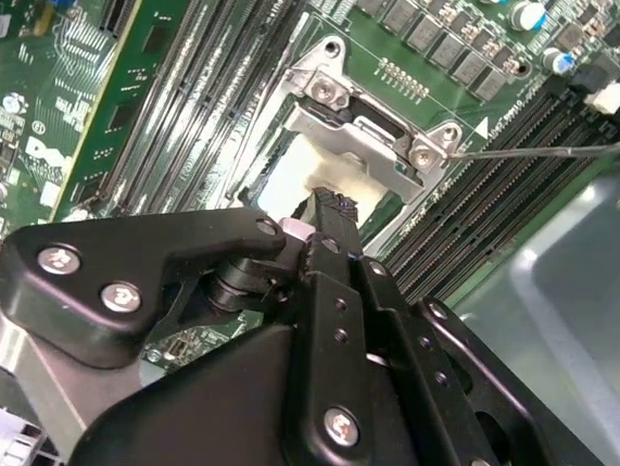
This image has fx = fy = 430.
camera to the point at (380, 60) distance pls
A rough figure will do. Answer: 156 mm
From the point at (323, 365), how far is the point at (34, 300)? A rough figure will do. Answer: 46 mm
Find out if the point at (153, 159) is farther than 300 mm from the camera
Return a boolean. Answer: false
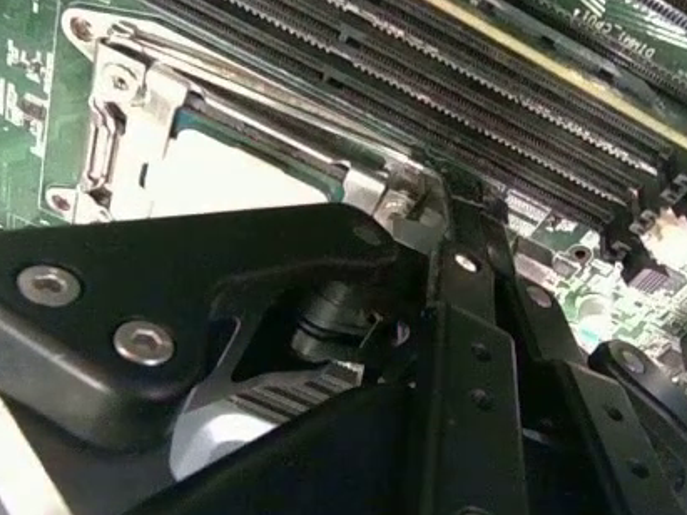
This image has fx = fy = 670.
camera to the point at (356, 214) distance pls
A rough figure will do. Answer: 117 mm
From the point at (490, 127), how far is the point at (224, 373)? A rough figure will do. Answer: 78 mm
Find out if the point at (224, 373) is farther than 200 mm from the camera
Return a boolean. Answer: false
